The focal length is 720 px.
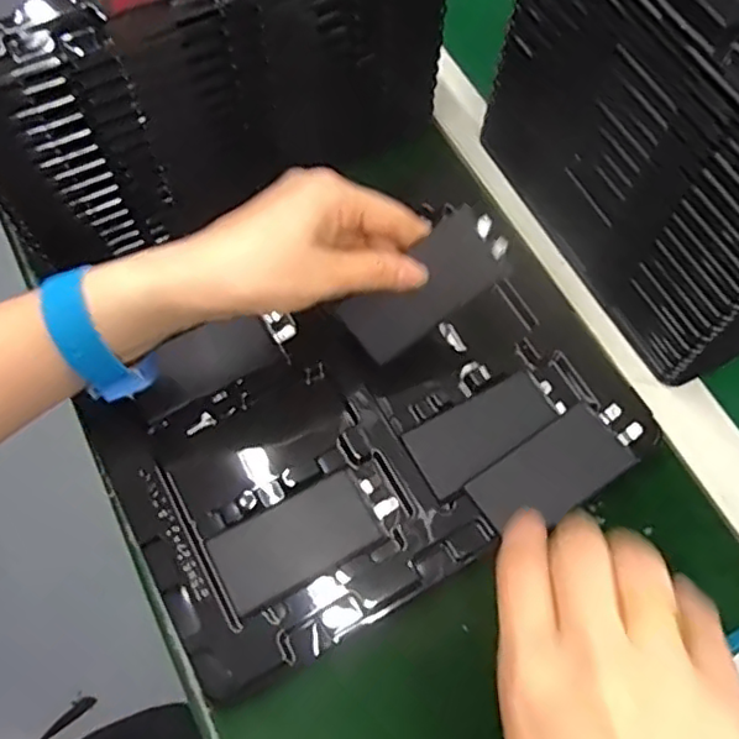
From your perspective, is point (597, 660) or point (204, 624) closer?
point (597, 660)

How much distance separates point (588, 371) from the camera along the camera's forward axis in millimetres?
412

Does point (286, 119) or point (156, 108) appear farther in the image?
point (286, 119)

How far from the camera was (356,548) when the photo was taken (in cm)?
37.4

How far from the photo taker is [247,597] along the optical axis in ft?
1.186

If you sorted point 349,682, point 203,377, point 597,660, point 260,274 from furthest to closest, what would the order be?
point 203,377
point 349,682
point 260,274
point 597,660

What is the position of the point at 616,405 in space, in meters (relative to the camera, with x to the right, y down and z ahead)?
(0.135, 0.020, 0.397)

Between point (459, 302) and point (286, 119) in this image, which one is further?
point (286, 119)

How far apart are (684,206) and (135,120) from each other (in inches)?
11.30

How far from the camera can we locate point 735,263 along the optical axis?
34.8cm

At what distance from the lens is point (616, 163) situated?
390 millimetres

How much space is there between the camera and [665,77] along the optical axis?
1.102 feet

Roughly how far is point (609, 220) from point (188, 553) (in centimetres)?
29.5

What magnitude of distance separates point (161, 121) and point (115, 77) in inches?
1.56

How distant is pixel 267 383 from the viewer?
416 mm

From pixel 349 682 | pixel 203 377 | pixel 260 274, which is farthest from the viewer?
pixel 203 377

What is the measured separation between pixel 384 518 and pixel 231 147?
23.6 centimetres

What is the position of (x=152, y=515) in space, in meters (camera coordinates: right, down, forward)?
(-0.114, 0.077, 0.378)

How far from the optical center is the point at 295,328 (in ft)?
1.428

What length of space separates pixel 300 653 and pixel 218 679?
0.041 metres

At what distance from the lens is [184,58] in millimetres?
362

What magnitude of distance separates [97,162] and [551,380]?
281 mm

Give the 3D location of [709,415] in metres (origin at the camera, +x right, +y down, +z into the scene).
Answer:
(0.202, 0.028, 0.429)
